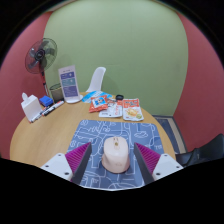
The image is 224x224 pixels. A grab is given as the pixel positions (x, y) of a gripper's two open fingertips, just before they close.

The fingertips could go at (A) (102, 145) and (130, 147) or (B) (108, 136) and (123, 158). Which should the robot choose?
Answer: A

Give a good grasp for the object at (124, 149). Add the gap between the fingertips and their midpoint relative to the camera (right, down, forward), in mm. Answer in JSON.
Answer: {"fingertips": [[98, 155], [131, 152]], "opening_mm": 89, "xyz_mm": [9, 114, 214]}

